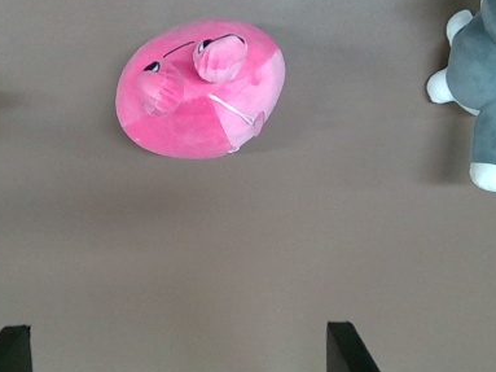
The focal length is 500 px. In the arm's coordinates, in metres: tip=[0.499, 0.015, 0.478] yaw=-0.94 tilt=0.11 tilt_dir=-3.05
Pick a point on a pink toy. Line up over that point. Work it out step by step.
Pink toy: at (200, 88)
Spot straight below the gripper: (217, 135)
Error right in the picture ≈ -0.016 m
Error up in the picture ≈ 0.050 m
Picture right, in the arm's axes = (cos(yaw), sin(yaw)) = (cos(-0.94), sin(-0.94)) = (0.590, -0.808)
Picture up, in the arm's axes = (-sin(yaw), cos(yaw)) = (0.808, 0.590)
Move = error right × picture right + error up × picture up = -0.016 × (0.590, -0.808) + 0.050 × (0.808, 0.590) = (0.031, 0.042) m
Target = tip + move = (0.499, 0.015) + (0.031, 0.042) = (0.530, 0.057) m
Length of the move = √(0.031² + 0.042²) = 0.052 m
Lined up to begin with (within 0.02 m)? 0.052 ≥ 0.02, so no
